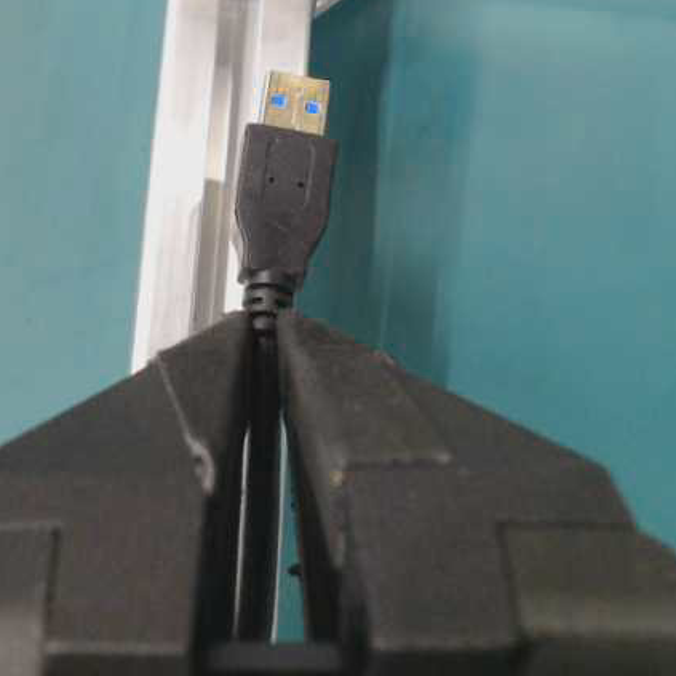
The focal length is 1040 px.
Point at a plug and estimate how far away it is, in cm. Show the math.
Pixel: (285, 198)
Opposite edges: (236, 196), (328, 208)
Size in the image = √((328 − 236)² + (208 − 196)²) = 93 px
True size ≈ 1.5 cm
Depth = focal length × true size / size in the image = 1040 × 1.5 / 93 = 16.8 cm
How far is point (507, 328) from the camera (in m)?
0.225
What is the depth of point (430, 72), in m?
0.241
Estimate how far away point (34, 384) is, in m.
0.210
